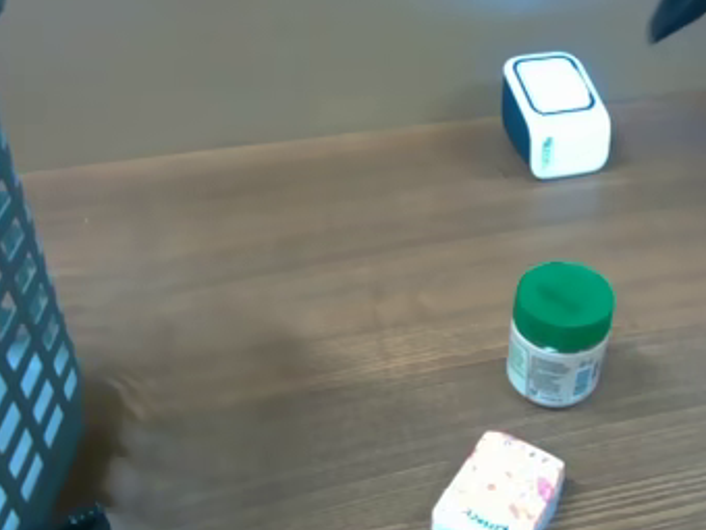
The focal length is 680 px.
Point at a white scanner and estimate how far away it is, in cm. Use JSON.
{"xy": [557, 115], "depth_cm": 68.0}
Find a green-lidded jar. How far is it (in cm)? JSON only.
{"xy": [561, 333], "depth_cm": 43.1}
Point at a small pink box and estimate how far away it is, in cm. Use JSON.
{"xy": [503, 501], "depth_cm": 39.8}
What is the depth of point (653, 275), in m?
0.591
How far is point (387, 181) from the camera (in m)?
0.703
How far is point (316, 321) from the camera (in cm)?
54.7
